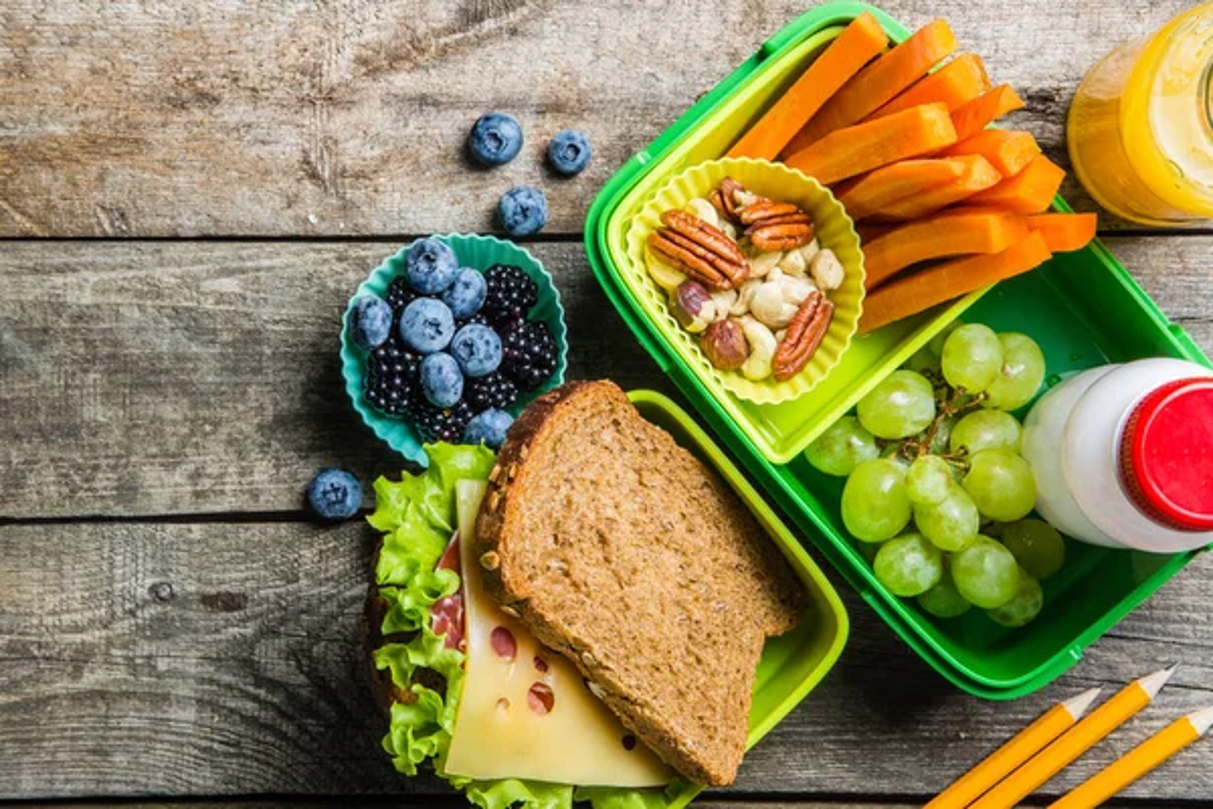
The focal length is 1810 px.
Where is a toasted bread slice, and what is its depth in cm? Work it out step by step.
Position in the image: (637, 573)
Opposite edges: (532, 403), (742, 751)
Size in the image = sqrt((742 - 532)^2 + (751 - 403)^2) = 406 px
Actual size ≈ 12.2 cm
Distance = focal length * actual size / size in the image = 1810 * 12.2 / 406 = 54.4 cm
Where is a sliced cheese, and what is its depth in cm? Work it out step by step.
Position in the image: (532, 700)
Opposite edges: (459, 482), (589, 785)
Size in the image = sqrt((589 - 459)^2 + (785 - 482)^2) = 330 px
Actual size ≈ 9.7 cm
Distance = focal length * actual size / size in the image = 1810 * 9.7 / 330 = 53.2 cm
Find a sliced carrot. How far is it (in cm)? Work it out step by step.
Position in the image: (949, 282)
Opposite edges: (860, 318), (1048, 245)
Size in the image = sqrt((1048 - 860)^2 + (318 - 245)^2) = 202 px
Actual size ≈ 6.1 cm
Distance = focal length * actual size / size in the image = 1810 * 6.1 / 202 = 54.7 cm
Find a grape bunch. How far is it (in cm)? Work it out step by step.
Position in the image: (949, 478)
Opposite edges: (932, 340), (965, 611)
Size in the image = sqrt((965 - 932)^2 + (611 - 340)^2) = 273 px
Actual size ≈ 8.4 cm
Distance = focal length * actual size / size in the image = 1810 * 8.4 / 273 = 55.7 cm
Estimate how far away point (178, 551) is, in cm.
59.0
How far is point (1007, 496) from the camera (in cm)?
54.9
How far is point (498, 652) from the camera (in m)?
0.534
